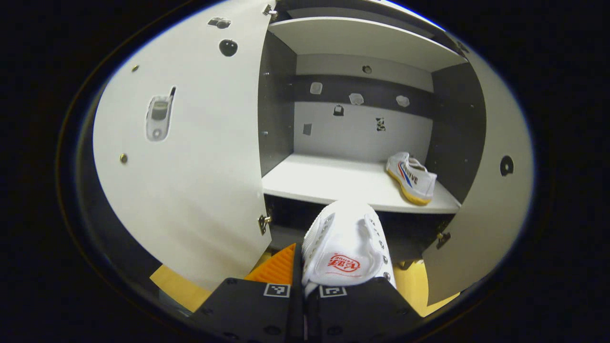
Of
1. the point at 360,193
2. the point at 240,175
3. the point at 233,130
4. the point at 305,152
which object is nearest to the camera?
the point at 233,130

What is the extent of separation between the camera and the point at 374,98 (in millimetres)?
400

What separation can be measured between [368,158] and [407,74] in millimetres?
390

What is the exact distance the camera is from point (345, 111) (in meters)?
0.446

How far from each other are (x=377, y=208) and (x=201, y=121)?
0.323 metres

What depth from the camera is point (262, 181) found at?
33.8 centimetres

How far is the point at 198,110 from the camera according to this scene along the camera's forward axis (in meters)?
0.128

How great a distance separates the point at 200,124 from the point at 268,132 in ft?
0.649

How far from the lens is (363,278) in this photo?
2.63 inches

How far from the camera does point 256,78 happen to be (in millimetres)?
209

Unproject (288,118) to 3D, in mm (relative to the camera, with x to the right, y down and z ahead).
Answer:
(-49, -190, 441)

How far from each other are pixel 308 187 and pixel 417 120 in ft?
1.490

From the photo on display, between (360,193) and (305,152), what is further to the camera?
(305,152)

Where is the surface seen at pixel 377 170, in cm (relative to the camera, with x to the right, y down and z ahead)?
(22.0, -0.6, 42.3)

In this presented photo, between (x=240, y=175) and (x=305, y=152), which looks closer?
(x=240, y=175)

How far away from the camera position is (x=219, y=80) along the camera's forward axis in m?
0.138

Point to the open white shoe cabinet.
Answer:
(362, 43)

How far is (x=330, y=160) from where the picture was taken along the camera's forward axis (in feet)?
1.613
